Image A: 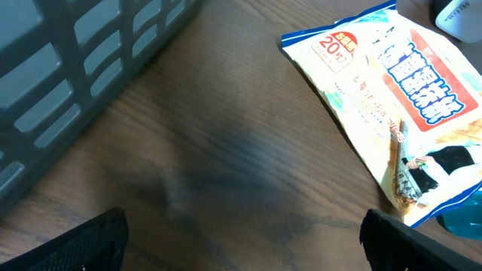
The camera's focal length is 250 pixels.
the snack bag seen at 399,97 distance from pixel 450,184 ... 8.5 centimetres
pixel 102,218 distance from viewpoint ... 8.3 centimetres
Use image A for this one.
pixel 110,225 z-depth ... 8.7 centimetres
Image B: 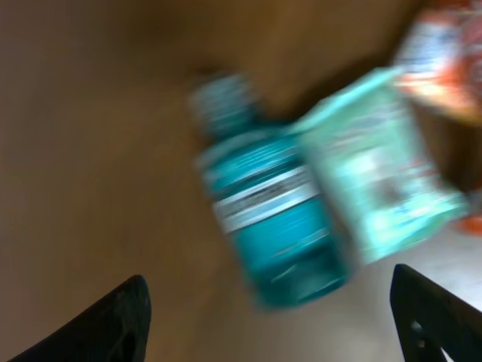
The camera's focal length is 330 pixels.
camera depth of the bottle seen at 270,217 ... 22.9 centimetres
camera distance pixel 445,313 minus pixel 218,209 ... -20.0 centimetres
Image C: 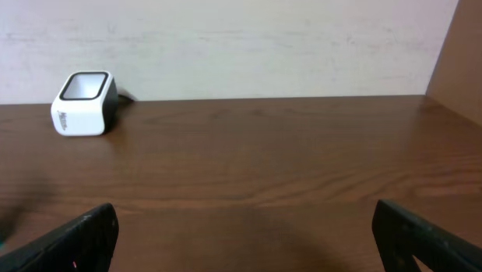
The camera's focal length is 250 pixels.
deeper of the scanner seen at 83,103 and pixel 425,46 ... pixel 425,46
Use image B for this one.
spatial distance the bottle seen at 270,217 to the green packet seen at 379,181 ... 8.0 centimetres
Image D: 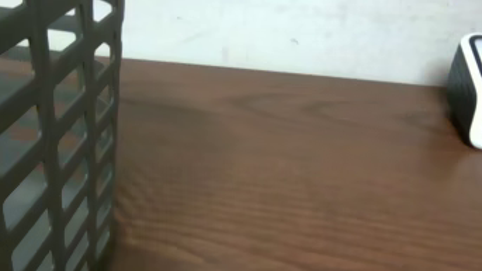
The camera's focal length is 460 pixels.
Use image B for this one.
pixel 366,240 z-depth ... 22.5 centimetres
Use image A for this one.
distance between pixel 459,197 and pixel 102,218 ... 23.1 centimetres
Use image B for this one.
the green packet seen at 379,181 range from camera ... 21.8 centimetres
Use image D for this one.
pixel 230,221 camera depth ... 35.3 centimetres
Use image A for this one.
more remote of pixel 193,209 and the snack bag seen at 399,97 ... the snack bag seen at 399,97
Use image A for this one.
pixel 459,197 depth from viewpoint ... 18.0 centimetres
